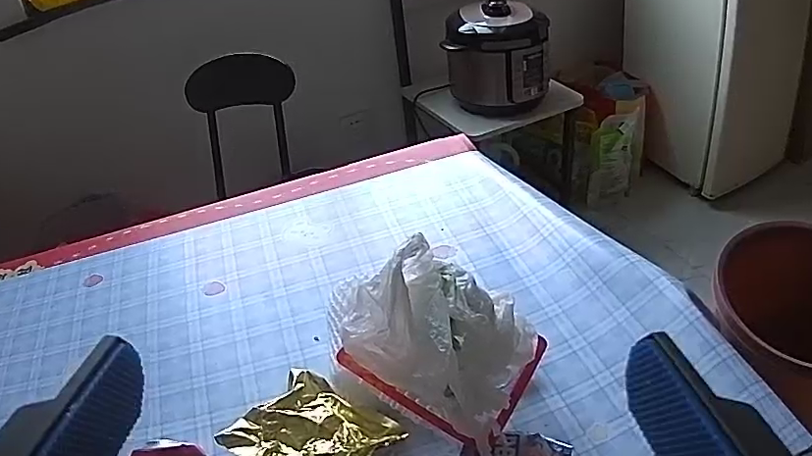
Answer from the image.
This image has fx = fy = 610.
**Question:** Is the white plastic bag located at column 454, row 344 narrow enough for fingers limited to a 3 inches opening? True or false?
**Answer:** False.

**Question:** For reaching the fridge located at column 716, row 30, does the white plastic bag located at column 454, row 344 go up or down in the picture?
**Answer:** Up.

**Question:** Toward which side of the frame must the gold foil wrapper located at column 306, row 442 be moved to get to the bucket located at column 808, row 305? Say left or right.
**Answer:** Right.

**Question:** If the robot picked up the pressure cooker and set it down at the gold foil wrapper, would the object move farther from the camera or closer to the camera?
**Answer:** Closer.

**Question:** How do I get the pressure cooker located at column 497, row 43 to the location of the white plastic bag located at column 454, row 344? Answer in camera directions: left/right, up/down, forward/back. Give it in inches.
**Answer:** 8.7 inches left, 17.3 inches down and 39.6 inches back.

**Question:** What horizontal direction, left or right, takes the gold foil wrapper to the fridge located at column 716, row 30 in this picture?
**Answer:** Right.

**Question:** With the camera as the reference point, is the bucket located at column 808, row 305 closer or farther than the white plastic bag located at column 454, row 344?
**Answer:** Farther.

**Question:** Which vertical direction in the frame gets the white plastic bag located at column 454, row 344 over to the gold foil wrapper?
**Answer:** Down.

